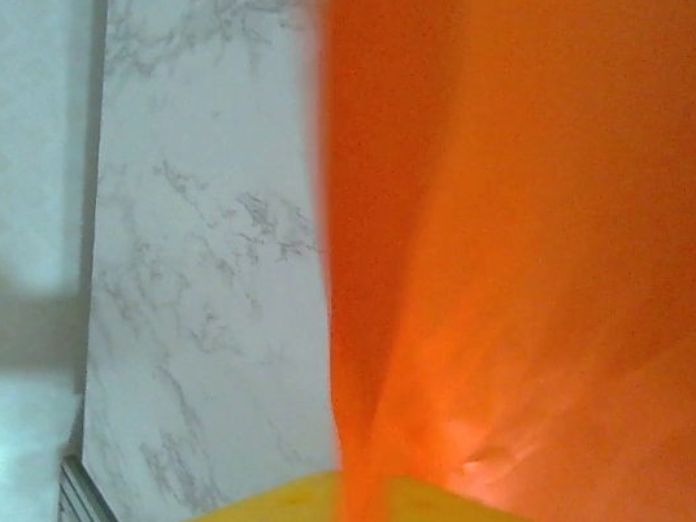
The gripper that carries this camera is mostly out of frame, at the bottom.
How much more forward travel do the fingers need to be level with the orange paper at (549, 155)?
About 11.1 cm
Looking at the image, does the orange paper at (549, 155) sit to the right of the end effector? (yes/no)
Yes
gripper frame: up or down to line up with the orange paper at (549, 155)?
Up
